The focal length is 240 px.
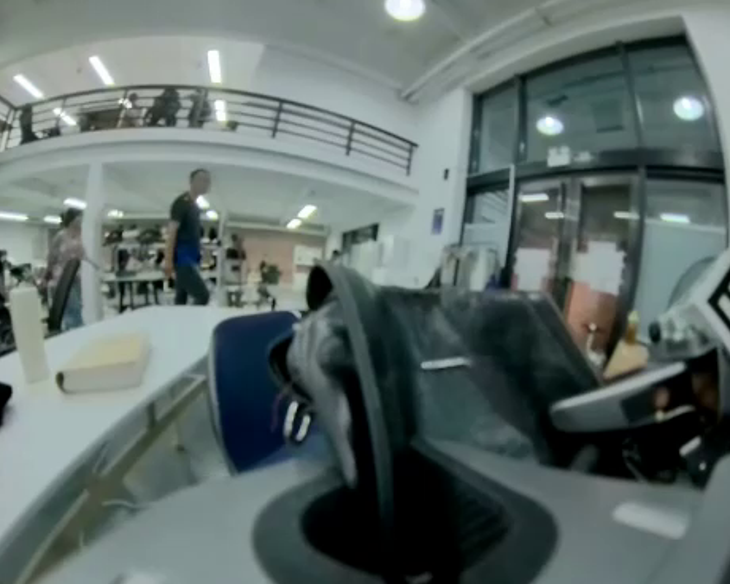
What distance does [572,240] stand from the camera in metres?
2.240

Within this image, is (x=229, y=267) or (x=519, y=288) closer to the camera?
(x=519, y=288)

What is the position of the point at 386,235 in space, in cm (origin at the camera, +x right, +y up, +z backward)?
(44.1, 120.5, -506.9)

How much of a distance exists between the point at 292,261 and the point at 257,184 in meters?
2.508

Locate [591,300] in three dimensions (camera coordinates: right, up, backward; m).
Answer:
(2.481, -0.018, -1.981)

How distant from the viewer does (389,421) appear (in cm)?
9.2

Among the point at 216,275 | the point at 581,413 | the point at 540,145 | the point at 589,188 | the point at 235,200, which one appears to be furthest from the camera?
the point at 235,200

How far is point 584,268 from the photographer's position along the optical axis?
2.085 metres

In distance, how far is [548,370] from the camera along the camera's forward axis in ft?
0.460

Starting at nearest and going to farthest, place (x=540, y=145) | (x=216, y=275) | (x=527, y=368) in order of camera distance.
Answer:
(x=527, y=368), (x=540, y=145), (x=216, y=275)

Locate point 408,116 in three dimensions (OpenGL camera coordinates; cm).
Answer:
(78.9, 361.1, -436.9)

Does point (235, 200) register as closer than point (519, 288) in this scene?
No

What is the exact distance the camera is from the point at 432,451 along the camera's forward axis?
0.280ft

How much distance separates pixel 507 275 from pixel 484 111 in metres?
3.014

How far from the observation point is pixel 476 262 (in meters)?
3.121

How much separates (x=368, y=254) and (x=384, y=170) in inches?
66.09

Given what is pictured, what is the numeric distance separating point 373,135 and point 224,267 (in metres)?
3.471

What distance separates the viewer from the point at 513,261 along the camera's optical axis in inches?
115.41

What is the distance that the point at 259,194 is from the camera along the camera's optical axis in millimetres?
4416

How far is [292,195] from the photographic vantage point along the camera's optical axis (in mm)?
4528

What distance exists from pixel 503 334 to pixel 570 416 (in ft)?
0.244

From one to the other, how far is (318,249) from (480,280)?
4595mm

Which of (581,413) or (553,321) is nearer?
(581,413)
